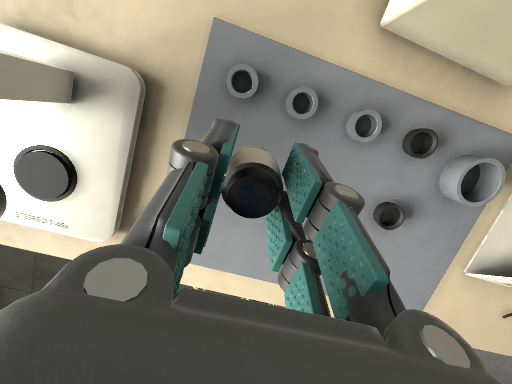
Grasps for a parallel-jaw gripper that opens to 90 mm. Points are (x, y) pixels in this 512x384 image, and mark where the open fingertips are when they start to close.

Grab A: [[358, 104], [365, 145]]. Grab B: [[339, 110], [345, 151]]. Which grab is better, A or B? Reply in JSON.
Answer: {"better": "A", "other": "slips"}

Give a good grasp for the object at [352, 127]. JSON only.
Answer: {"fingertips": [[357, 149], [366, 100]]}

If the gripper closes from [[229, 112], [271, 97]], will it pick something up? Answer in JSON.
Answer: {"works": false, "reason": "slips"}

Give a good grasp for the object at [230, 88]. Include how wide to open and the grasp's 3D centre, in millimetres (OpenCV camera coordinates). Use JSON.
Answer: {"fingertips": [[218, 78], [265, 87]], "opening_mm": 57, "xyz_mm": [-16, -128, 300]}

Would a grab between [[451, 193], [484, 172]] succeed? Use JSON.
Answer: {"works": false, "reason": "too_narrow"}

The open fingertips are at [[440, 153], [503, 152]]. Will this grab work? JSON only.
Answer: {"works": false, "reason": "slips"}

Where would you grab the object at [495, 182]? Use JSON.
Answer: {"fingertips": [[452, 207], [482, 148]]}

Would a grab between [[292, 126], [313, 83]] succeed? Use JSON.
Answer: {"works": true}

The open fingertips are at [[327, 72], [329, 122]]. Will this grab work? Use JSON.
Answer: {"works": false, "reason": "misses"}

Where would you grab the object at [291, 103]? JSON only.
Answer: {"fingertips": [[296, 78], [303, 127]]}

